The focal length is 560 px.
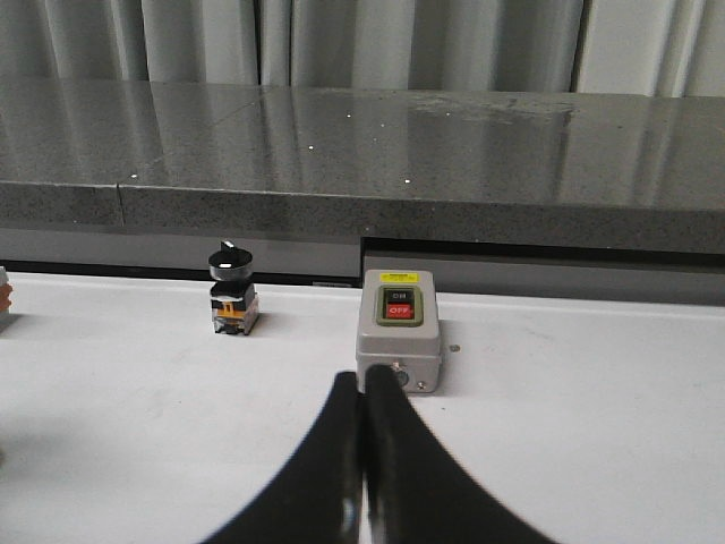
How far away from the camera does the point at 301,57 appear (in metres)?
1.059

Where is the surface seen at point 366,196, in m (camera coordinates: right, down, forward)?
(0.007, -0.055, 0.496)

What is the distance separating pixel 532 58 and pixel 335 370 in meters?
0.868

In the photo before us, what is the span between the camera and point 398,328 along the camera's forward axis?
387 millimetres

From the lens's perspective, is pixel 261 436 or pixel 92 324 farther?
pixel 92 324

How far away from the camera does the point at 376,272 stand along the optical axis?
18.16 inches

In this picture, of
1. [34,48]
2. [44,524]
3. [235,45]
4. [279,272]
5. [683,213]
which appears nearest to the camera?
[44,524]

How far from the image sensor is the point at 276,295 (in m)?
0.527

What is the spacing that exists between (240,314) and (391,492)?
39.6 centimetres

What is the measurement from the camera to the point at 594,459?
1.134 ft

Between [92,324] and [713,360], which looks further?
[92,324]

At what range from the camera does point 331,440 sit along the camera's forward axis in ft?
0.275

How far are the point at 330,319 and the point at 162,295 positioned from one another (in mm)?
164

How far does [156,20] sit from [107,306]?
0.754 meters

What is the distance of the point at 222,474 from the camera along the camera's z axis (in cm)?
33.4

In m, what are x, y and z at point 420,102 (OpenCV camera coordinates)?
(0.104, -0.262, 0.937)

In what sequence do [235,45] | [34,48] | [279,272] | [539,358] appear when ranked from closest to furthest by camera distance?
[539,358] < [279,272] < [235,45] < [34,48]

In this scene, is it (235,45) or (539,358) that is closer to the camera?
(539,358)

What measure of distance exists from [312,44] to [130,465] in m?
0.894

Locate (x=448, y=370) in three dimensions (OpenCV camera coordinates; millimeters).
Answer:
(68, 85, 425)

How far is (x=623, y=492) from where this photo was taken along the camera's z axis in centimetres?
32.3

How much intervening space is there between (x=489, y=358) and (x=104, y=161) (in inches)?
16.93

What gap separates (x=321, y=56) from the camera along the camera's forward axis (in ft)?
3.541
